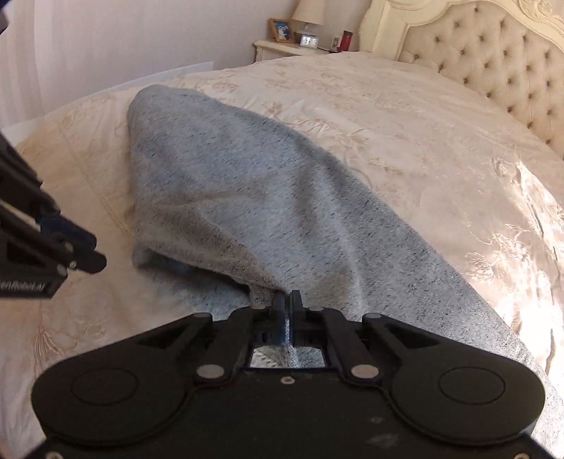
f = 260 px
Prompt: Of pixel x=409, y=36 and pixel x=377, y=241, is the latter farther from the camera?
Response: No.

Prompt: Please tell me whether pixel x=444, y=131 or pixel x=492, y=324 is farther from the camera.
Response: Pixel x=444, y=131.

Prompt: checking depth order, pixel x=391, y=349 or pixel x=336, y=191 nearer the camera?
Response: Pixel x=391, y=349.

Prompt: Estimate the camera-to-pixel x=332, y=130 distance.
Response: 15.6 inches.

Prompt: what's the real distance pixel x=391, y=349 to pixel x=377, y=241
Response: 7.7 inches.

